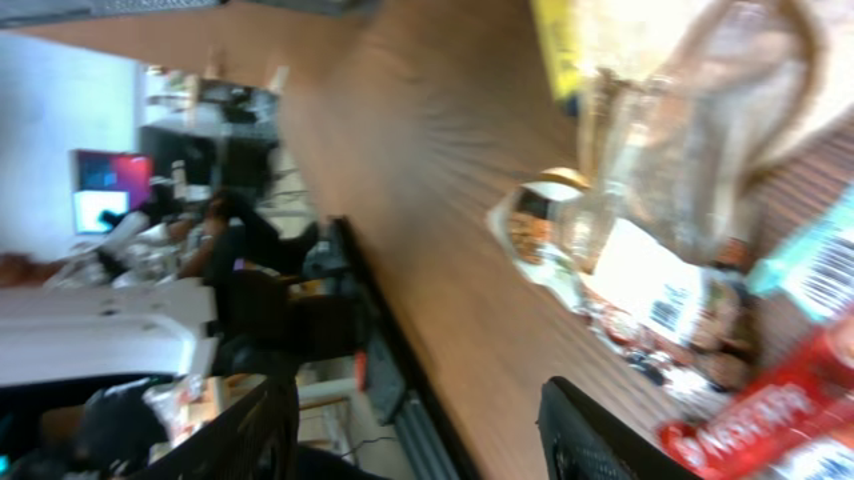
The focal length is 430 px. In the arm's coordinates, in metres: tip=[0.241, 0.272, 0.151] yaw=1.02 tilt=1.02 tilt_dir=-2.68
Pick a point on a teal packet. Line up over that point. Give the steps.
Teal packet: pixel (807, 268)
Spot straight below the gripper: (697, 334)
Error right in the image ≈ 0.034 m
Error up in the image ≈ 0.028 m
Image right, in the arm's axes = (cos(yaw), sin(yaw)) = (cos(1.02), sin(1.02)) = (0.523, 0.852)
Image up, in the arm's axes = (-sin(yaw), cos(yaw)) = (-0.852, 0.523)
Move = error right × image right + error up × image up = 0.034 × (0.523, 0.852) + 0.028 × (-0.852, 0.523) = (-0.006, 0.044) m
Goal = tip + move = (0.241, 0.272) + (-0.006, 0.044) = (0.235, 0.316) m
Distance to move = √((-0.006)² + 0.044²) = 0.044 m
Lined up to begin with (within 0.02 m)? 0.044 ≥ 0.02, so no
